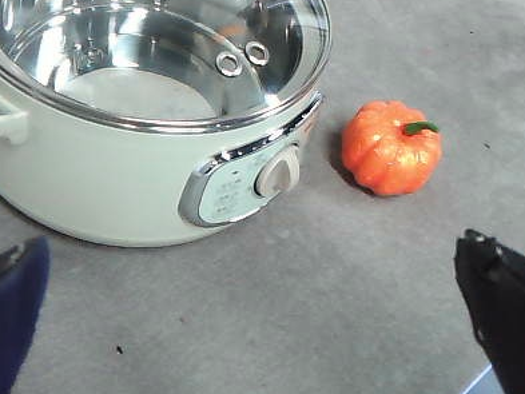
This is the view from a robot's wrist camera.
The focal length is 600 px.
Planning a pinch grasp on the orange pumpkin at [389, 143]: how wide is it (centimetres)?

About 7.6 centimetres, judging by the image.

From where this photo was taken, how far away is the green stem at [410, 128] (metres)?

Somewhere near 0.484 metres.

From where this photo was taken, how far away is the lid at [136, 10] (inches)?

That's 19.4 inches.

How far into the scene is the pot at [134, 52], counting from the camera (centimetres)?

Somewhere near 51.9 centimetres.

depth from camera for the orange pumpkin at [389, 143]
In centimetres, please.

It's roughly 47.9 centimetres from the lens.

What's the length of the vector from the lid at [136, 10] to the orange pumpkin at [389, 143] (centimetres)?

It's about 23.0 centimetres.

